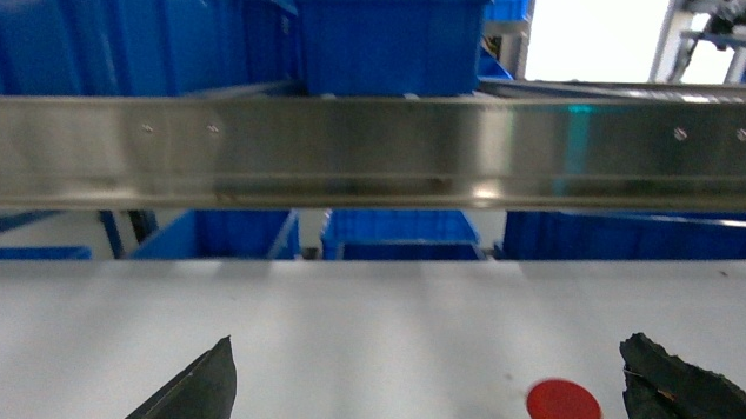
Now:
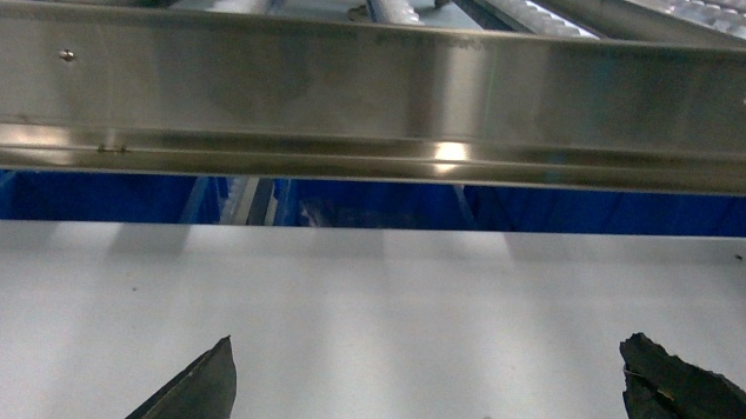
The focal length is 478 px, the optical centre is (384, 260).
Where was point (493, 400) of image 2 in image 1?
[512, 366]
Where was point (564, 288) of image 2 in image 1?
[570, 296]
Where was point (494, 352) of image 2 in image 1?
[513, 336]
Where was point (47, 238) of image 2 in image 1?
[170, 270]
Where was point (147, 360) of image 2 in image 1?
[245, 341]
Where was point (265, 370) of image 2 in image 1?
[332, 346]
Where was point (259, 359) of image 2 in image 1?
[327, 340]
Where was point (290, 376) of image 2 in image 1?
[351, 350]
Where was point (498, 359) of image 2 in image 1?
[516, 340]
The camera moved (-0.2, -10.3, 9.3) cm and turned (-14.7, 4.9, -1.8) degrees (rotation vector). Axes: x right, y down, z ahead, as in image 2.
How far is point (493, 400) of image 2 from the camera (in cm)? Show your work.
Same point in image 1: (512, 366)
Lens distortion: small
With the camera's turn undone = (512, 366) rotated by (14.7, -4.9, 1.8) degrees = (465, 244)
Disparity in y = 244 - 400 = -156 px
Pixels from centre = 244 - 260 = -16 px
Depth = (focal length * move down - pixels from centre * move ahead) / disparity = (478 * (-10.3) - (-16) * 9.3) / (-156) = (-4923.4 - (-148.8)) / (-156) = -4774.6 / (-156) = 30.6 cm
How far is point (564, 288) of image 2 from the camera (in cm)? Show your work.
Same point in image 1: (570, 296)
Lens distortion: small
With the camera's turn undone = (570, 296) rotated by (14.7, -4.9, 1.8) degrees = (527, 178)
Disparity in y = 178 - 288 = -110 px
Pixels from centre = 178 - 260 = -82 px
Depth = (focal length * move down - pixels from centre * move ahead) / disparity = (478 * (-10.3) - (-82) * 9.3) / (-110) = (-4923.4 - (-762.6)) / (-110) = -4160.8 / (-110) = 37.8 cm
